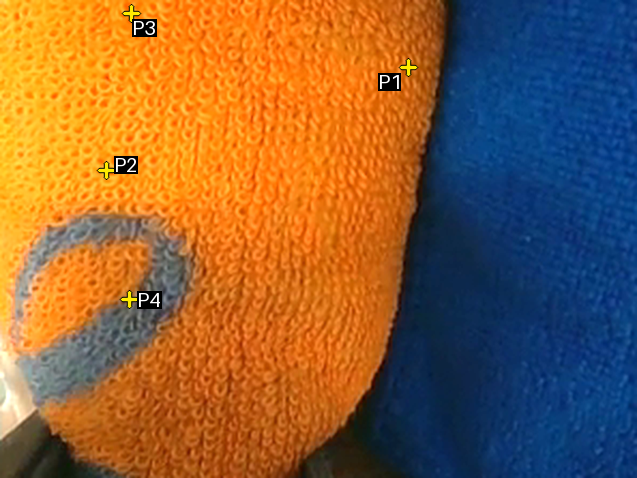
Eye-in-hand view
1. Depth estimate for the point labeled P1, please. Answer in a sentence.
The estimated depth of the point labeled P1 from the camera is 101 mm.
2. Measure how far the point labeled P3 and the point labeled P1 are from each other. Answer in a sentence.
The distance from the point labeled P3 to the point labeled P1 is 33 mm.
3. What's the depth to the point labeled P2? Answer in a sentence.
The distance between the lens and the point labeled P2 is 91 mm.
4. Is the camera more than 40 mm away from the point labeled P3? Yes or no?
Yes.
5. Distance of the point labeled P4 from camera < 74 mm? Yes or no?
No.
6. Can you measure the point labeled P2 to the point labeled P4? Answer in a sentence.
The distance separating the point labeled P2 and the point labeled P4 is roughly 15 mm.
